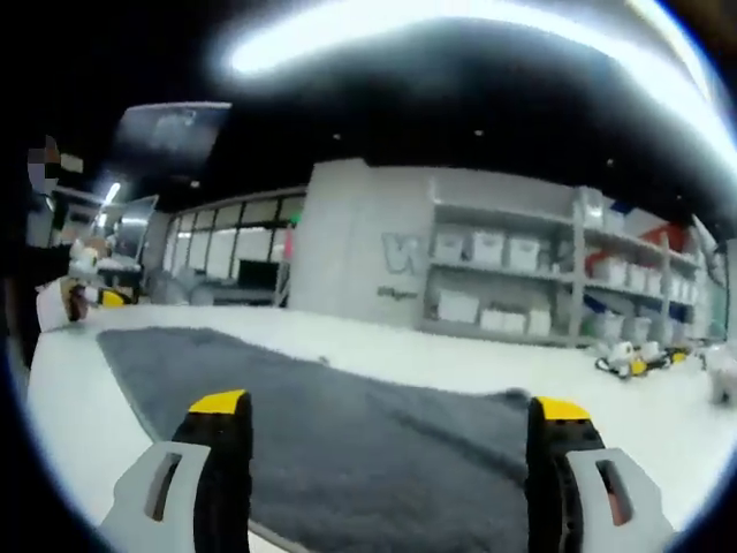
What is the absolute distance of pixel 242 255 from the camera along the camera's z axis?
408.2cm

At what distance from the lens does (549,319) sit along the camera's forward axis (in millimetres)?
2047

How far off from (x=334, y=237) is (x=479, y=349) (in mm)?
2502

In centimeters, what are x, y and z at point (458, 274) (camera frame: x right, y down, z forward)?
(84.1, -13.8, 267.5)

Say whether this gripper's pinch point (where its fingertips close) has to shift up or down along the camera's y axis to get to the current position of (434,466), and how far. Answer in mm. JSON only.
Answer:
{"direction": "down", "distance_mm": 108}

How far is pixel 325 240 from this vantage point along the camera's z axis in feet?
9.761

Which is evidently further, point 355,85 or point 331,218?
point 331,218

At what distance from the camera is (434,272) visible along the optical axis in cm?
273.7

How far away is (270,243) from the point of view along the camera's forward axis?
12.986ft

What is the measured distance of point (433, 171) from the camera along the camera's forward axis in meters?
2.840

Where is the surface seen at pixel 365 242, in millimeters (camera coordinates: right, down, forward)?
(-224, -542, 2956)

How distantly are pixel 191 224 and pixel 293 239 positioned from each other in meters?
3.904

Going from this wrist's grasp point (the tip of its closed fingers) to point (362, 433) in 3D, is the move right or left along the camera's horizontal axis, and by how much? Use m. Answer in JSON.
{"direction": "left", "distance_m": 0.034}

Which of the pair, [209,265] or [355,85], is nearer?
[355,85]

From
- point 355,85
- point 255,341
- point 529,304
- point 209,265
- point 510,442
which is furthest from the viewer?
point 209,265

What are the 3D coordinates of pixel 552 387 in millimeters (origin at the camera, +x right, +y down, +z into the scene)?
(365, 219, 409)

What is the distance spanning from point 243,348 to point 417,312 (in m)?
1.866

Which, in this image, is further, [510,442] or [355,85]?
[355,85]

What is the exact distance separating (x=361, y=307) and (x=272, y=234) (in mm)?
2308

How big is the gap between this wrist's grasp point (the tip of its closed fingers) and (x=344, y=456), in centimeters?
12.4

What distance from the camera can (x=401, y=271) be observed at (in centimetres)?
286.2

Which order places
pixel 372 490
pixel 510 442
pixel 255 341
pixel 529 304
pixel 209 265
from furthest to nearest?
pixel 209 265 > pixel 529 304 > pixel 255 341 > pixel 510 442 > pixel 372 490

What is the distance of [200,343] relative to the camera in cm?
36.8

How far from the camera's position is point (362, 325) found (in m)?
1.080

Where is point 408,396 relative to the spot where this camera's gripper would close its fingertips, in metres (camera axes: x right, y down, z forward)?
(0.024, 0.103, 0.201)

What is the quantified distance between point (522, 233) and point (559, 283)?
744 millimetres

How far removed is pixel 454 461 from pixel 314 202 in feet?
10.694
